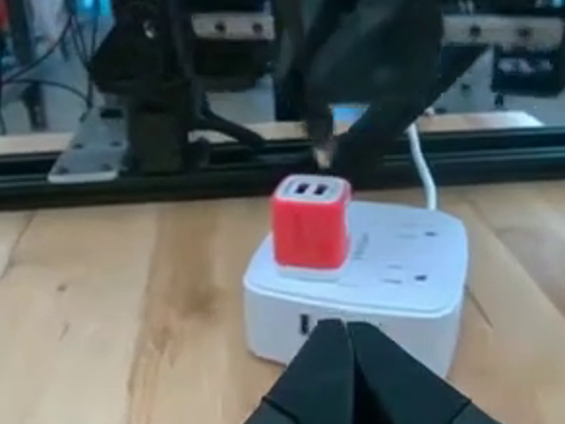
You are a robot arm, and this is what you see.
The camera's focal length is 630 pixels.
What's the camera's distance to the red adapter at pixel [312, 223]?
The camera's distance to the red adapter at pixel [312, 223] comes out to 27.3 centimetres.

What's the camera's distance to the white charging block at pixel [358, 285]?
The camera's distance to the white charging block at pixel [358, 285] comes out to 27.2 centimetres.

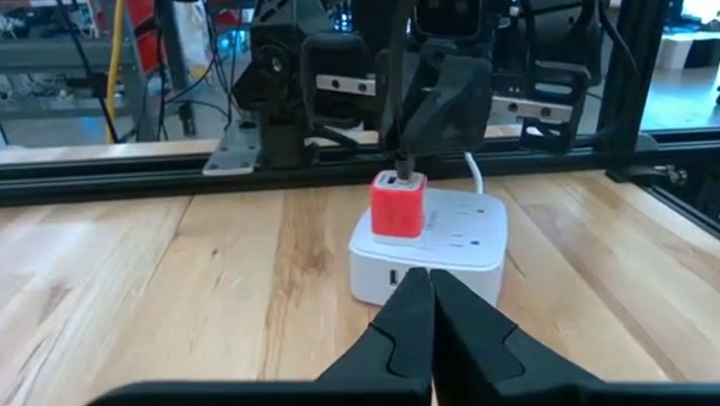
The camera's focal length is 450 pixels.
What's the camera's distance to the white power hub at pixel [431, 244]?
The camera's distance to the white power hub at pixel [431, 244] comes out to 27.2 centimetres.

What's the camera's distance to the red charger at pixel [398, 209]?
The camera's distance to the red charger at pixel [398, 209] comes out to 27.1 centimetres.

